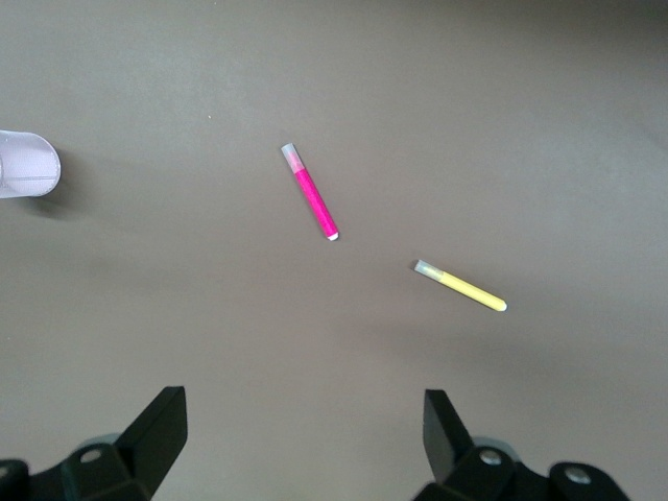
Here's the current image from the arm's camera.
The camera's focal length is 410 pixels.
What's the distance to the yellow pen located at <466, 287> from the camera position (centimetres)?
Approx. 52.8 centimetres.
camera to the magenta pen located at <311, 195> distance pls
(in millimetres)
Approx. 512 millimetres.
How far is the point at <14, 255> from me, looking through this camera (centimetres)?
Approx. 55.1 centimetres.
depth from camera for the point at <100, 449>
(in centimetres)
Approx. 10.8 centimetres.
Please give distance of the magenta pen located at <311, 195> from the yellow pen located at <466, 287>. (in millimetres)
Approx. 234 millimetres.
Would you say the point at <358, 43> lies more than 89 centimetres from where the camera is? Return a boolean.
False
